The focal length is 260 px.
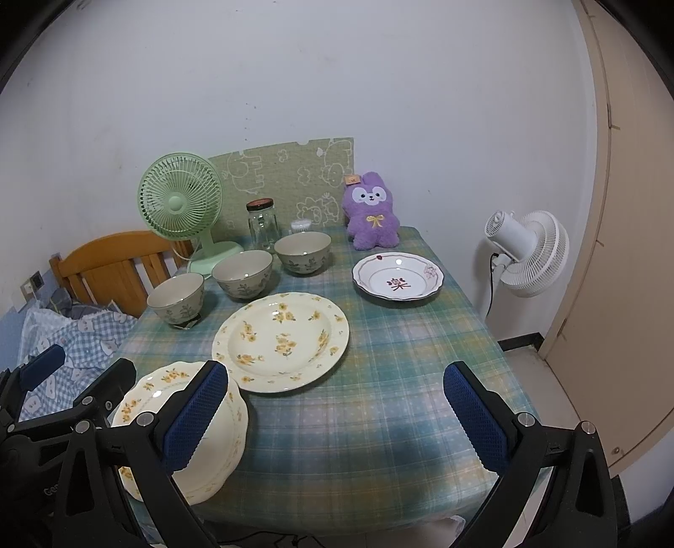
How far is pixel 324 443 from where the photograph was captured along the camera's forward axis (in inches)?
10.04

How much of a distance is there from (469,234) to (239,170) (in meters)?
0.76

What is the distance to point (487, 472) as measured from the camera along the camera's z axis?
192mm

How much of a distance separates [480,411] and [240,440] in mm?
241

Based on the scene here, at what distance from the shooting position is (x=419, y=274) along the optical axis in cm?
51.4

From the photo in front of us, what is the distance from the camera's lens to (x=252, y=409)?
29.5 cm

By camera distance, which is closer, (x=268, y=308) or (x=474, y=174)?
(x=268, y=308)

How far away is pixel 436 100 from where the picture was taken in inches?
21.83

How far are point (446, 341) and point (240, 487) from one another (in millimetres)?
343

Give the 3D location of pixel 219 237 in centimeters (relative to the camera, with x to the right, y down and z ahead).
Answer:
(-37.3, -16.4, 77.3)

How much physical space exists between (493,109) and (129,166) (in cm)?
119.3

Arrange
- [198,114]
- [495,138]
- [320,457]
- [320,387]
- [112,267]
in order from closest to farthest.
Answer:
[320,457] < [320,387] < [198,114] < [495,138] < [112,267]

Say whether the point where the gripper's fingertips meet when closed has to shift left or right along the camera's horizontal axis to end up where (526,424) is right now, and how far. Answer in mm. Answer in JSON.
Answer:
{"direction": "right", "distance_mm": 61}

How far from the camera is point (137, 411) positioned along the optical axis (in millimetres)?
256

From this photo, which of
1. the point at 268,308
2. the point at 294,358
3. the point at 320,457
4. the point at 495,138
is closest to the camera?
the point at 320,457

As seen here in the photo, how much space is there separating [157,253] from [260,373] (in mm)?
713

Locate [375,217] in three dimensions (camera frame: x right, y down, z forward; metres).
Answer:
(0.100, -0.177, 0.622)

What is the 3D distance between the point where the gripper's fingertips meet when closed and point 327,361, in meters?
0.20

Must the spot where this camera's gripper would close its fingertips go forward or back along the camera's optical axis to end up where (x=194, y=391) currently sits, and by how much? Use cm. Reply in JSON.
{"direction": "back", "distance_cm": 4.8}

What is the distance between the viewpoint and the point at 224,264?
0.50 meters

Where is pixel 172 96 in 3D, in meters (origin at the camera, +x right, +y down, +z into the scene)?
(-0.486, -0.573, 0.496)

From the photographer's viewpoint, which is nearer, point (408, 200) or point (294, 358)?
point (294, 358)

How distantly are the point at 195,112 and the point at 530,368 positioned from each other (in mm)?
1769

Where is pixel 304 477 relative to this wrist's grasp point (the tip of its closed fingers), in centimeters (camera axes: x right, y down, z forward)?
(-3.3, 16.2, 9.0)

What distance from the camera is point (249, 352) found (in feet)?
1.22

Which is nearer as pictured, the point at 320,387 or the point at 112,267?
the point at 320,387

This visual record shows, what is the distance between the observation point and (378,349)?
369mm
